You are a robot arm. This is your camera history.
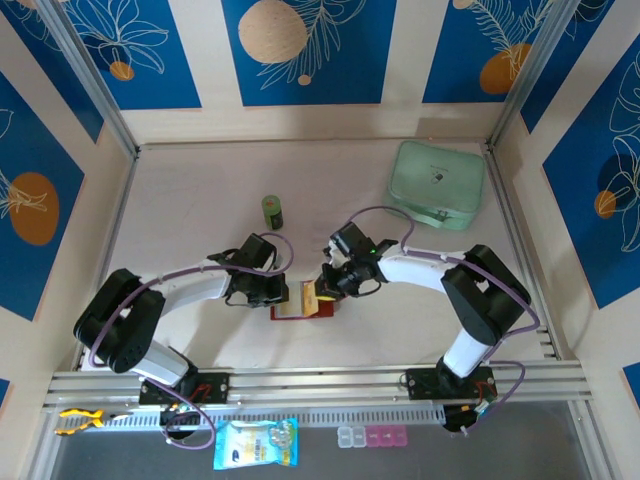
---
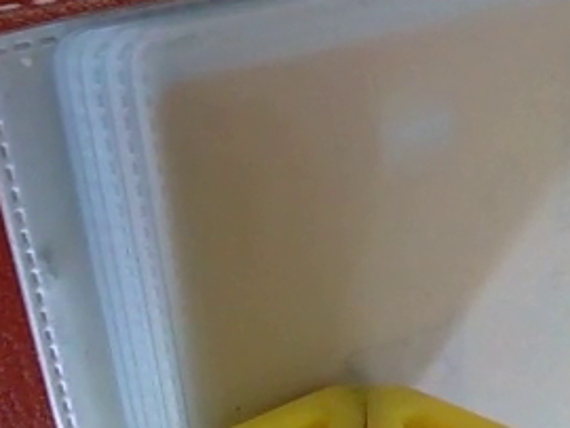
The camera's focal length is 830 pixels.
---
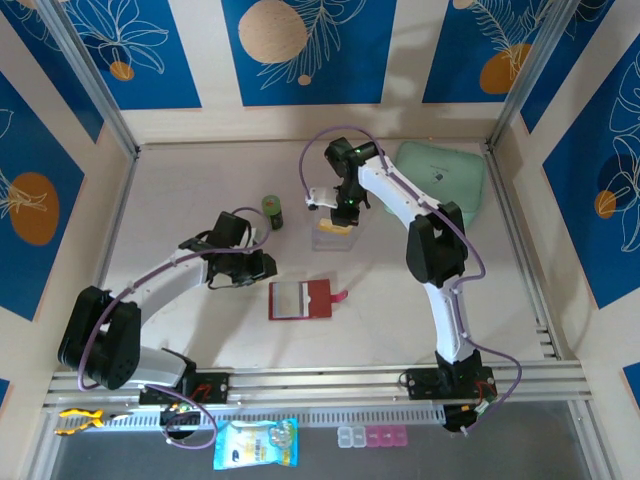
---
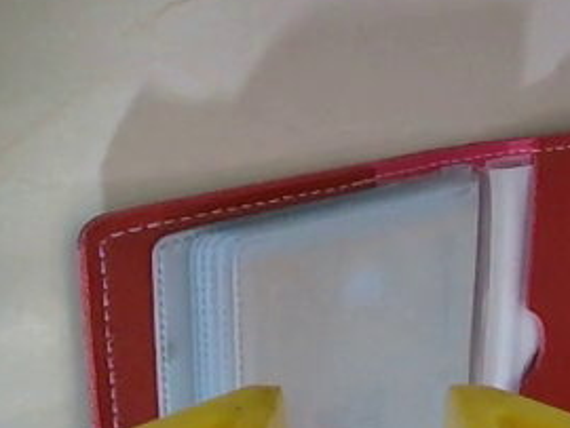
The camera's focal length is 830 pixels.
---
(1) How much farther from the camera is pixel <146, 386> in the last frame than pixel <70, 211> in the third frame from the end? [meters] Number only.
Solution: 0.074
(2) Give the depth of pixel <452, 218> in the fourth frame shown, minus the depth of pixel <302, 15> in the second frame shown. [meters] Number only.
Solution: 0.094
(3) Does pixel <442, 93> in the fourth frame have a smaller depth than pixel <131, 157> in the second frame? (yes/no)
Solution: no
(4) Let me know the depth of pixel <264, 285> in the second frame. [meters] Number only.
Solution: 0.083
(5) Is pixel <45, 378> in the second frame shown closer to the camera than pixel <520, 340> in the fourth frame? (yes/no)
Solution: yes
